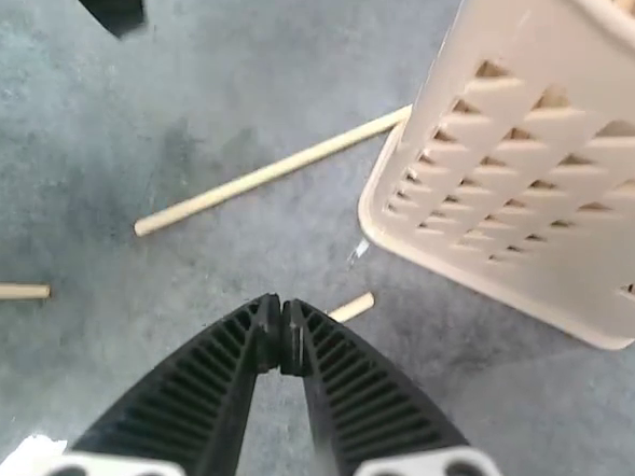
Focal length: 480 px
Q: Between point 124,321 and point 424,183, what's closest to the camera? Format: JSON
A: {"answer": "point 424,183"}
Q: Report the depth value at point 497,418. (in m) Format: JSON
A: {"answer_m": 0.213}
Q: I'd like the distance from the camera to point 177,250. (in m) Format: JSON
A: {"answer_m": 0.227}
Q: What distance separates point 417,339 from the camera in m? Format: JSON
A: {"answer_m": 0.221}
